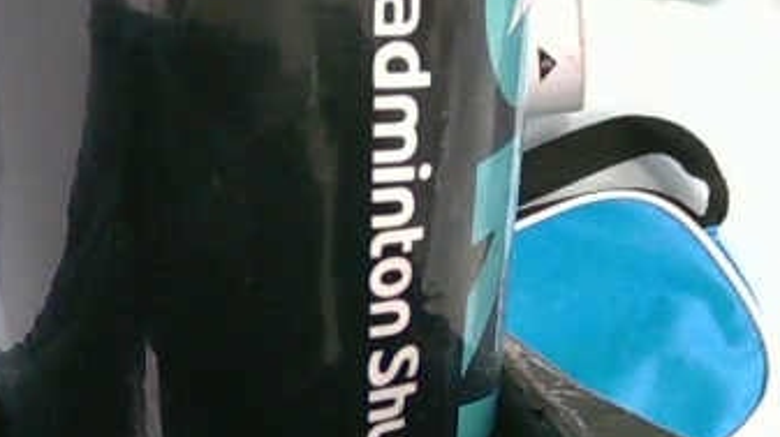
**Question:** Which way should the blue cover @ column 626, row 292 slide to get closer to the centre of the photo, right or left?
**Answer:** left

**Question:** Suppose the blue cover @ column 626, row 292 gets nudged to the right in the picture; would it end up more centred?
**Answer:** no

